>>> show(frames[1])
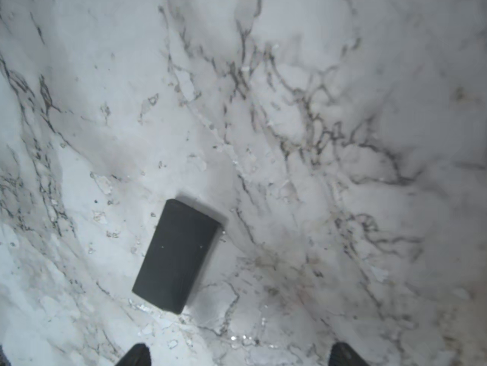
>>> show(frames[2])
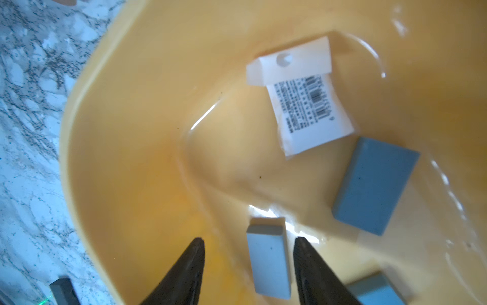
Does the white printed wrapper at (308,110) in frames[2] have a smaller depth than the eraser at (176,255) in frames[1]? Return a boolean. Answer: true
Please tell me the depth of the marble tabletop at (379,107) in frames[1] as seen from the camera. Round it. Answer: 10 cm
